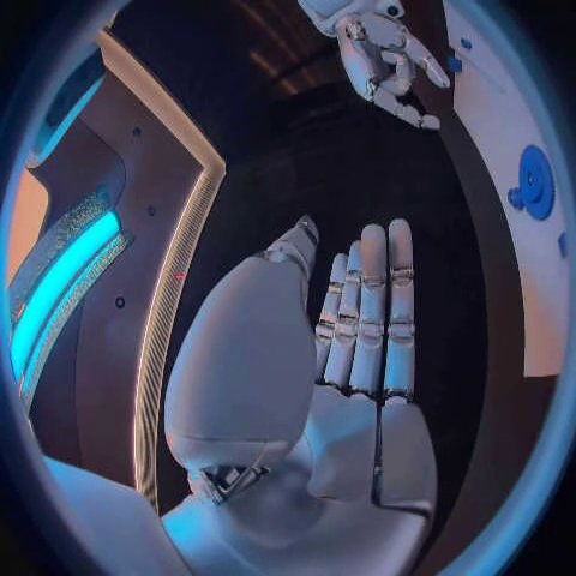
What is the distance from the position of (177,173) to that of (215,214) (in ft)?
1.691

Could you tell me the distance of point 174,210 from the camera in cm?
120.0

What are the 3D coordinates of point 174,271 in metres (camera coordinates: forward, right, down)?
(1.253, -1.045, -0.126)

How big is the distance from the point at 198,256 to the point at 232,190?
0.566 metres

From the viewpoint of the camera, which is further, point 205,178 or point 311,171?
point 205,178

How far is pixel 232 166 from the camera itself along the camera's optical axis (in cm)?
151.8

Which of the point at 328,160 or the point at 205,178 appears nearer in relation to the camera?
the point at 328,160

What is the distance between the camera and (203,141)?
1291 millimetres

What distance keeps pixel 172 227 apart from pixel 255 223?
2.860 feet

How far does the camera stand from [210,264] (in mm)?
1157

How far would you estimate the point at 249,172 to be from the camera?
126.4 centimetres

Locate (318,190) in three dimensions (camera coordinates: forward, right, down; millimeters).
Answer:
(805, 152, -424)

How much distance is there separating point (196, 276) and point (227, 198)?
62.0 cm

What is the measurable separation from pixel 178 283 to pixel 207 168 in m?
0.984

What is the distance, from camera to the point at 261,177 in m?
1.133

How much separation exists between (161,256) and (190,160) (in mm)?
805

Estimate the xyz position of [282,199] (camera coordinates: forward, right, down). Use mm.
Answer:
(930, -46, -433)

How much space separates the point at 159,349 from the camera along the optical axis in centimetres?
112.8

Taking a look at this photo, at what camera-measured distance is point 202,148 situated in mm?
1299

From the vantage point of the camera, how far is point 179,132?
107.2 cm
